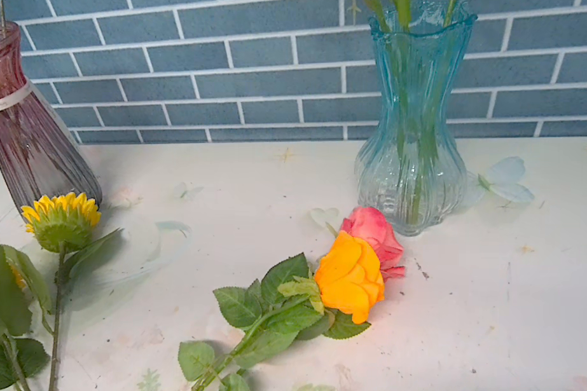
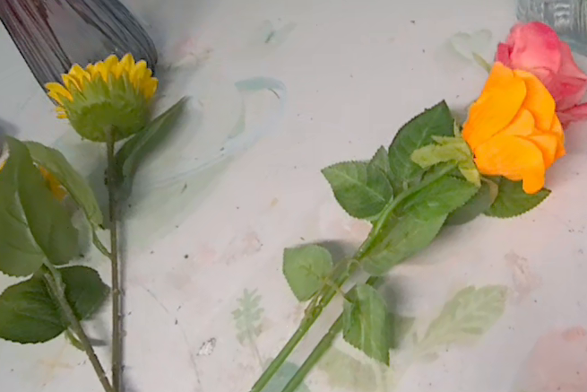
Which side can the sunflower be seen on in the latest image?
Left
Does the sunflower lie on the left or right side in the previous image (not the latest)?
Left
